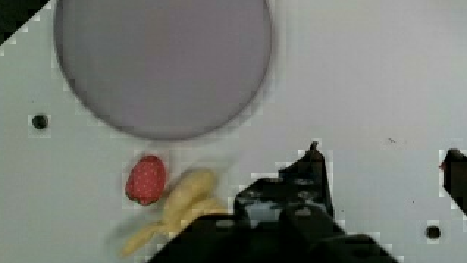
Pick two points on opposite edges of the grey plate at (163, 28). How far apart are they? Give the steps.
Actual size ≈ 23.6 cm
Opposite edges: (55, 31), (270, 31)
Size in the image = 270 - 55 = 215 px
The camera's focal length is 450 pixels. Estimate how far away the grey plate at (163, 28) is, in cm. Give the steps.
Depth = focal length × actual size / size in the image = 450 × 23.6 / 215 = 49.4 cm
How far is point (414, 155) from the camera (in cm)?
54.0
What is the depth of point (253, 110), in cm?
54.5
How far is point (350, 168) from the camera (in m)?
0.540
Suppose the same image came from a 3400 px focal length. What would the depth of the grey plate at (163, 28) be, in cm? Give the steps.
Depth = focal length × actual size / size in the image = 3400 × 23.6 / 215 = 373.2 cm
